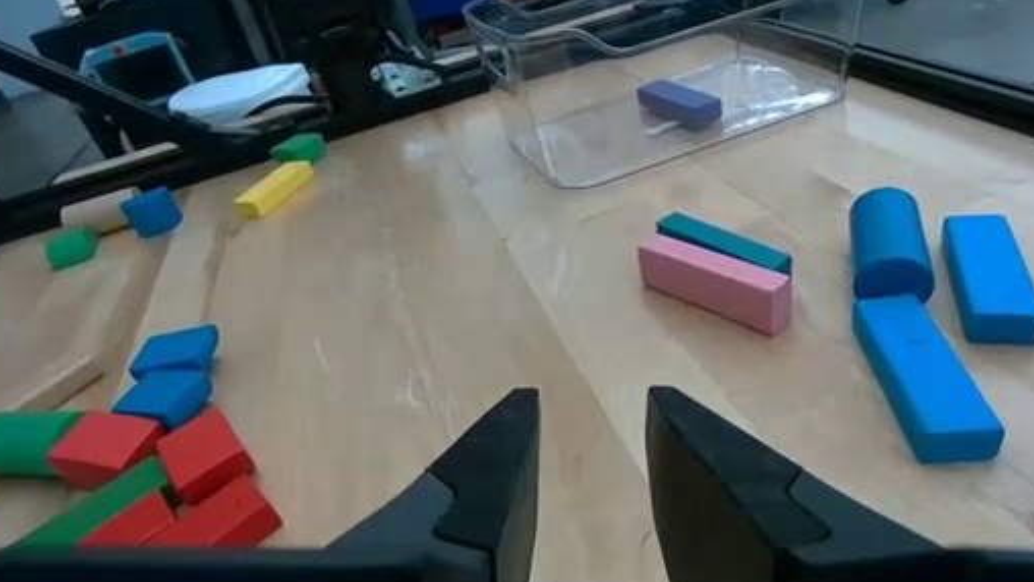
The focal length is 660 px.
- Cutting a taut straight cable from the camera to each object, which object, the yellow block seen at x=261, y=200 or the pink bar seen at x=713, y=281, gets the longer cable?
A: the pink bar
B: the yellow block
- B
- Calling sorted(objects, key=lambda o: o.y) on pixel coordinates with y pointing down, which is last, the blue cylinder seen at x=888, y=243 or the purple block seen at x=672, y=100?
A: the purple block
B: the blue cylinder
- B
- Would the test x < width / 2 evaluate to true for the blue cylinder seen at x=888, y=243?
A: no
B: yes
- A
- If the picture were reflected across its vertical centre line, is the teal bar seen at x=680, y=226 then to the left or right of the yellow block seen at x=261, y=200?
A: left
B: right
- A
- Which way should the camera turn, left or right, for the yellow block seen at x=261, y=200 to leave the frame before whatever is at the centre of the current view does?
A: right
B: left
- A
